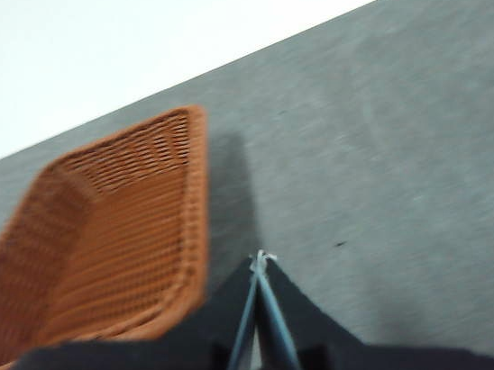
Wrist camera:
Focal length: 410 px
the basket @ (103,233) approach depth from the gripper tips (cm)	23
lateral correction for the basket @ (103,233)	left
